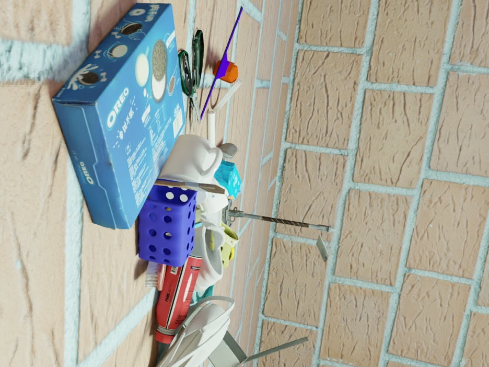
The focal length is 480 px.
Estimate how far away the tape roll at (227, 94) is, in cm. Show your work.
Endpoints: (240, 80), (214, 111)
Actual size ≈ 9.7 cm
Apparent size = √((240 − 214)² + (111 − 80)²) = 40 px
Depth = focal length × actual size ÷ apparent size = 480 × 9.7 ÷ 40 = 116.4 cm
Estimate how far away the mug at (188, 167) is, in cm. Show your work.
Endpoints: (166, 160), (227, 202)
Actual size ≈ 13.0 cm
Apparent size = √((227 − 166)² + (202 − 160)²) = 74 px
Depth = focal length × actual size ÷ apparent size = 480 × 13.0 ÷ 74 = 84.3 cm
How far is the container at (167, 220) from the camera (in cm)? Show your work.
Endpoints: (167, 186), (167, 265)
Actual size ≈ 12.9 cm
Apparent size = 265 − 186 = 79 px
Depth = focal length × actual size ÷ apparent size = 480 × 12.9 ÷ 79 = 78.4 cm
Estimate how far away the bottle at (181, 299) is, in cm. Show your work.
Endpoints: (191, 255), (167, 343)
Actual size ≈ 17.7 cm
Apparent size = √((191 − 167)² + (343 − 255)²) = 91 px
Depth = focal length × actual size ÷ apparent size = 480 × 17.7 ÷ 91 = 93.4 cm
